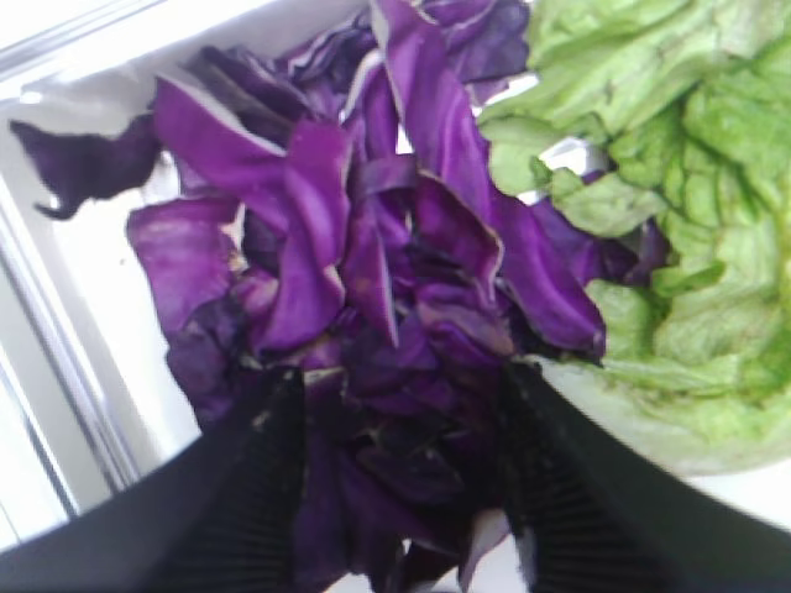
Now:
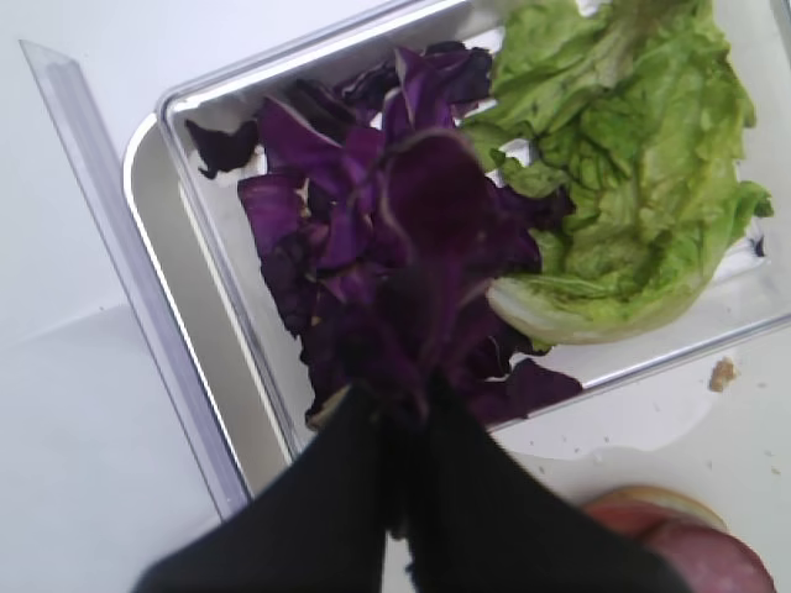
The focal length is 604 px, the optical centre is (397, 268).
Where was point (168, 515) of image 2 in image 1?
out of view
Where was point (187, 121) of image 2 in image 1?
[14, 124]
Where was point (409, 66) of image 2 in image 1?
[394, 24]
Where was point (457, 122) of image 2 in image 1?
[477, 113]
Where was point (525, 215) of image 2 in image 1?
[588, 260]
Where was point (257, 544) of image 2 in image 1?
on the gripper
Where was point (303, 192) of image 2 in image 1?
[235, 228]
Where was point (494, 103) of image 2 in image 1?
[536, 81]
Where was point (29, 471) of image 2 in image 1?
out of view
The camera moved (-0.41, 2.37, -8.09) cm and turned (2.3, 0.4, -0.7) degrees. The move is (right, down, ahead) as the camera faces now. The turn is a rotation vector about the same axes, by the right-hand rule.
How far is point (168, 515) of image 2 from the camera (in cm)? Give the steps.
In image 1: out of view, so can't triangulate
Estimated depth: about 24.7 cm
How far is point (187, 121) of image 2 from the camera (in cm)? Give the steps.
In image 1: (14, 124)
Lens distortion: small
Without the rotation = (14, 124) rotated by (-2.3, -0.4, 0.7) degrees = (13, 144)
Shift in x = 13 - 187 = -174 px
Pixels from centre = 13 - 397 = -384 px
Depth = (focal length * move right - pixels from centre * move ahead) / shift = (604 * (-0.41) - (-384) * (-8.09)) / (-174) = (-247.64 - 3106.56) / (-174) = -3354.2 / (-174) = 19.3 cm
